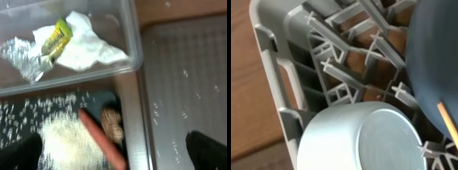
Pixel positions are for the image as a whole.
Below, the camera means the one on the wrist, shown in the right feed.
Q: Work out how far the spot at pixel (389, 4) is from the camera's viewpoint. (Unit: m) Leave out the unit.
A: 0.365
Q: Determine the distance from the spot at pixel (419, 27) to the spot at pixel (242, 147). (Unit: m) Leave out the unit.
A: 0.300
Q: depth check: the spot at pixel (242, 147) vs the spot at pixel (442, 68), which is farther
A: spot at pixel (242, 147)
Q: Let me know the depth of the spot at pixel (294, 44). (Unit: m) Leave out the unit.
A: 0.367
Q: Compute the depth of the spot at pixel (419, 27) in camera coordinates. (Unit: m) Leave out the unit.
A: 0.240
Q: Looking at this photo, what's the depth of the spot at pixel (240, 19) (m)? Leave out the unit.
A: 0.480
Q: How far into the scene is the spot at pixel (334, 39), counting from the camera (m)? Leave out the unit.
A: 0.344
